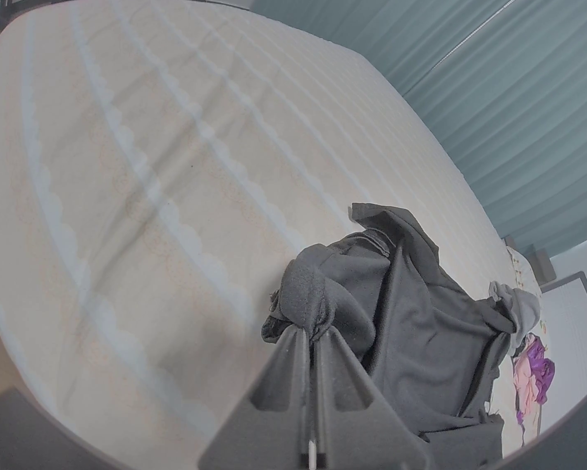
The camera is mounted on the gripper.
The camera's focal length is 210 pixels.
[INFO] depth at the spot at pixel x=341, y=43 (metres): 1.17
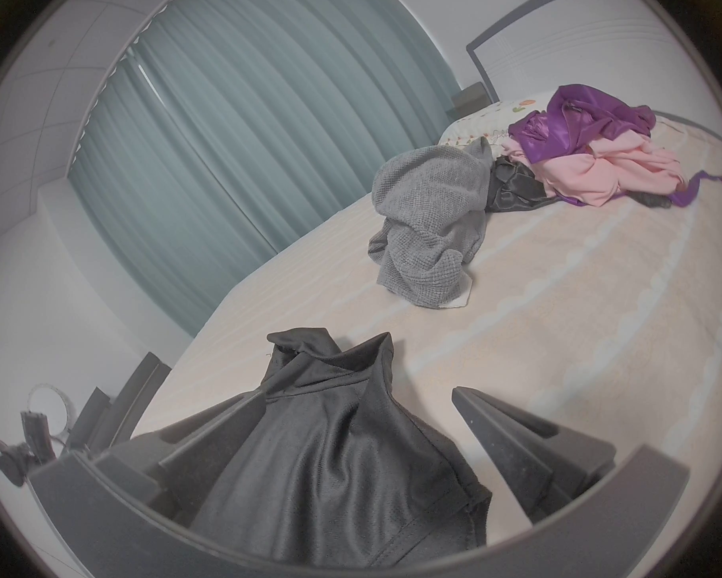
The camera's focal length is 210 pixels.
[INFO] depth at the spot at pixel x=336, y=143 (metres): 1.11
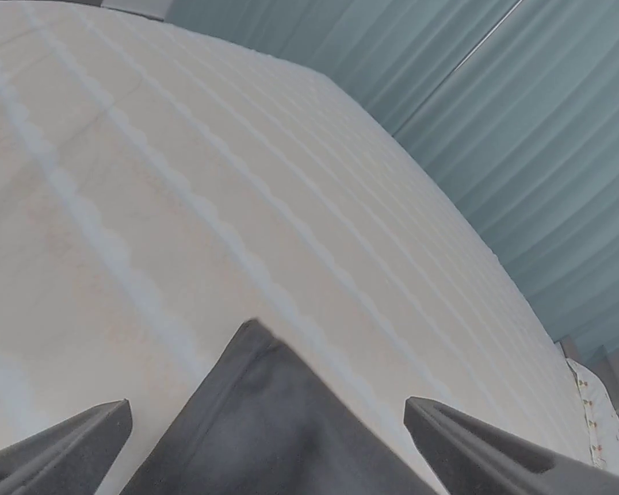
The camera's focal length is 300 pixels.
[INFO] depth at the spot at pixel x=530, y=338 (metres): 0.67
